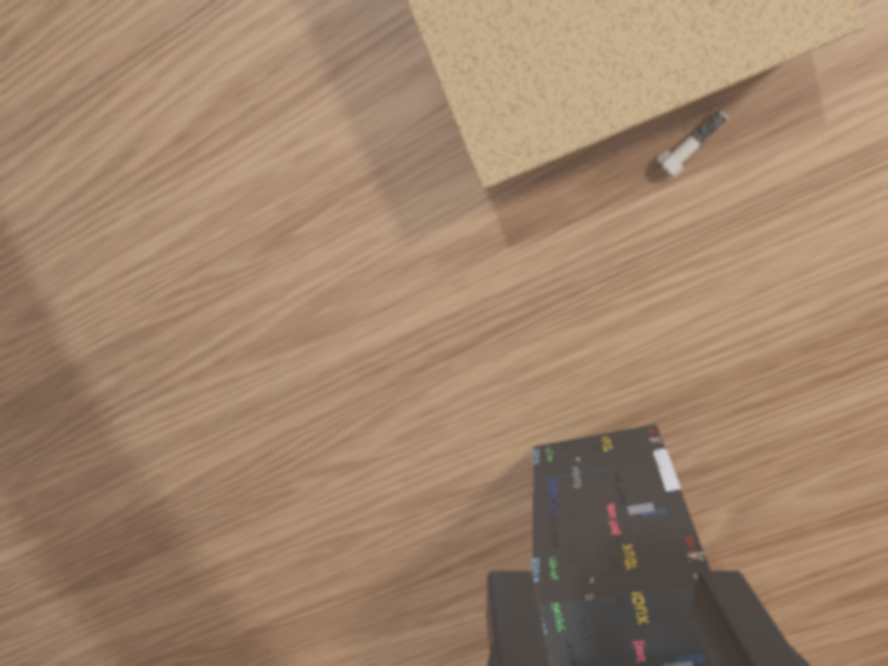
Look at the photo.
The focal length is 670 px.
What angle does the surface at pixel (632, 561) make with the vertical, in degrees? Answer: 0
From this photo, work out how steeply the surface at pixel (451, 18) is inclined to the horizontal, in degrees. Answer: 0
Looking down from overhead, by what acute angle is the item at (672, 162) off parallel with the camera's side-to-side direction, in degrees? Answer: 46
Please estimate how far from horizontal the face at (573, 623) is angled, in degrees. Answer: 0
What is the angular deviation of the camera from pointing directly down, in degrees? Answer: 20
